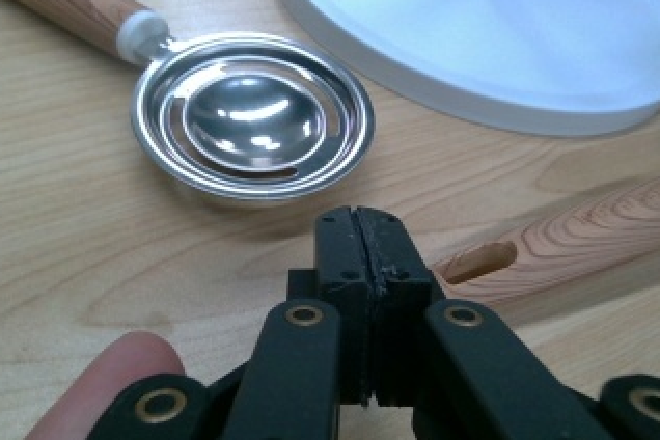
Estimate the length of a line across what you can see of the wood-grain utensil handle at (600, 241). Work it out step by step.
Actual span ≈ 1.9 cm
Opposite edges: (587, 204), (610, 266)
Span in the image = √((610 − 587)² + (266 − 204)²) = 66 px
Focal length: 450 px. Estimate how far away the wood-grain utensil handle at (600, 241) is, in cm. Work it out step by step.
Distance = focal length × actual span ÷ span in the image = 450 × 1.9 ÷ 66 = 13.0 cm
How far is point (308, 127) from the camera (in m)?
0.140
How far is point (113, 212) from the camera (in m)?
0.125
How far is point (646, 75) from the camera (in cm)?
19.1
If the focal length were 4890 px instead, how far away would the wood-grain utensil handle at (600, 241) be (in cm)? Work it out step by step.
Distance = focal length × actual span ÷ span in the image = 4890 × 1.9 ÷ 66 = 140.8 cm
